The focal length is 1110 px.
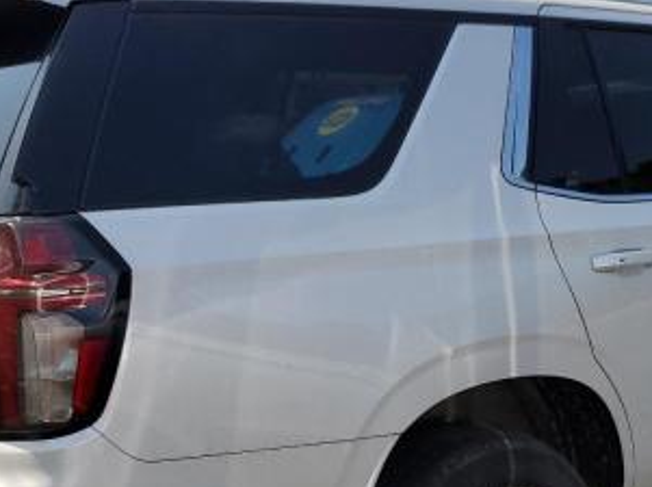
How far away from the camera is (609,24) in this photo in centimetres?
315

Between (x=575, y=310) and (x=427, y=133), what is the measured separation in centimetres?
59

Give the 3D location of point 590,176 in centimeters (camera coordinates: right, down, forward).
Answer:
(70, -18, 292)

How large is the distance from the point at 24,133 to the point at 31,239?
0.23m

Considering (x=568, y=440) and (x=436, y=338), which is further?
(x=568, y=440)

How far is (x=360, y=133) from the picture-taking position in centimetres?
253

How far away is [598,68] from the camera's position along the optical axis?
121 inches

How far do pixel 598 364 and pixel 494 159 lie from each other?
60cm

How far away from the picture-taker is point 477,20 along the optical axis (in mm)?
2817

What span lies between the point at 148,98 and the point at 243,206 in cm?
28

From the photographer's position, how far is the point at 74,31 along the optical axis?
7.56ft

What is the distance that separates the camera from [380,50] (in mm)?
2649

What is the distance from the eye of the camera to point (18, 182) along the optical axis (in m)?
2.19

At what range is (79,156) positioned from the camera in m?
2.21

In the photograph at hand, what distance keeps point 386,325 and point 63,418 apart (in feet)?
2.26

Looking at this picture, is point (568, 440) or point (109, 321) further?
point (568, 440)

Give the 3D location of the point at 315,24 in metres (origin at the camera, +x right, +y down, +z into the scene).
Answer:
(-0.02, -0.49, 2.57)

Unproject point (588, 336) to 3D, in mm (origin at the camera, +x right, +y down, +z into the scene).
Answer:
(666, 235, 2773)

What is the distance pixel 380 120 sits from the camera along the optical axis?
258cm

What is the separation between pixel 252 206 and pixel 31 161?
430 millimetres

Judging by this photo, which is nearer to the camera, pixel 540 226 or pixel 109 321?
pixel 109 321
